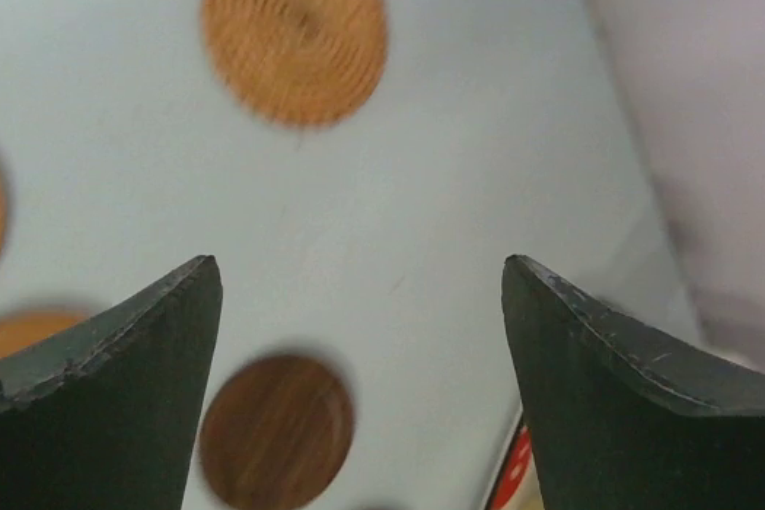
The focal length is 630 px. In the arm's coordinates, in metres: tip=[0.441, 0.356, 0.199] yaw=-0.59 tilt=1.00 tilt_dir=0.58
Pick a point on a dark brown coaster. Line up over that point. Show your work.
Dark brown coaster: pixel (277, 423)
Spot straight below the gripper: (170, 231)
Offset right in the picture ≈ 0.057 m
Offset up in the picture ≈ -0.105 m
Picture right, in the arm's axes = (cos(yaw), sin(yaw)) = (cos(-0.59), sin(-0.59)) = (0.831, -0.556)
Picture up, in the arm's axes = (-sin(yaw), cos(yaw)) = (0.556, 0.831)
Move = offset right × picture right + offset up × picture up = 0.057 × (0.831, -0.556) + (-0.105) × (0.556, 0.831) = (-0.011, -0.119) m
New position = tip + move = (0.441, 0.356) + (-0.011, -0.119) = (0.430, 0.237) m
Length of the move = √((-0.011)² + (-0.119)²) = 0.120 m
Lined up before moving (within 0.02 m)? 0.120 ≥ 0.02, so no
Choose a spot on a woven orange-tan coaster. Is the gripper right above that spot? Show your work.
Woven orange-tan coaster: pixel (295, 18)
Spot straight below the gripper: (170, 231)
Offset right in the picture ≈ 0.062 m
Offset up in the picture ≈ 0.109 m
Picture right, in the arm's axes = (cos(yaw), sin(yaw)) = (cos(-0.59), sin(-0.59)) = (0.831, -0.556)
Picture up, in the arm's axes = (-sin(yaw), cos(yaw)) = (0.556, 0.831)
Move = offset right × picture right + offset up × picture up = 0.062 × (0.831, -0.556) + 0.109 × (0.556, 0.831) = (0.112, 0.056) m
New position = tip + move = (0.441, 0.356) + (0.112, 0.056) = (0.553, 0.412) m
Length of the move = √(0.112² + 0.056²) = 0.125 m
Lined up (within 0.02 m)? 0.125 ≥ 0.02, so no
